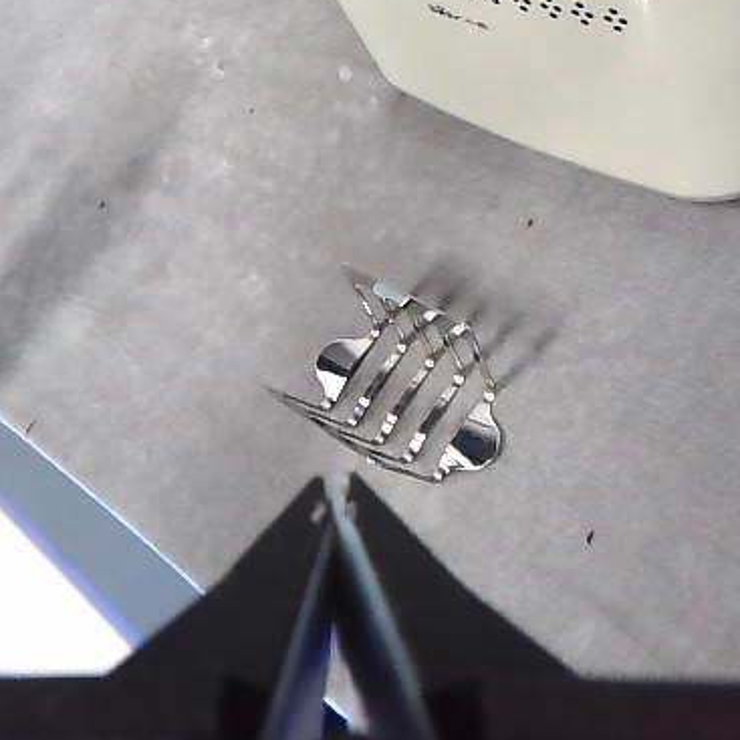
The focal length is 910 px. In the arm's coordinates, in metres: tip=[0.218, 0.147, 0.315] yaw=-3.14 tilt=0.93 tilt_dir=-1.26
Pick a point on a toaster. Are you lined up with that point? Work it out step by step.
Toaster: at (658, 19)
Going straight down, the gripper lands at: (607, 730)
Offset right in the image: about 0.063 m
Offset up in the image: about 0.210 m
Image right, in the arm's axes = (cos(yaw), sin(yaw)) = (cos(-3.14), sin(-3.14)) = (-1.000, -0.002)
Image up, in the arm's axes = (-sin(yaw), cos(yaw)) = (0.002, -1.000)
Move = offset right * image right + offset up * image up = 0.063 * (-1.000, -0.002) + 0.210 * (0.002, -1.000) = (-0.063, -0.210) m
New position = tip + move = (0.218, 0.147) + (-0.063, -0.210) = (0.155, -0.063) m
Length of the move = sqrt((-0.063)^2 + (-0.210)^2) = 0.219 m
Lined up (within 0.02 m)? 0.219 >= 0.02, so no
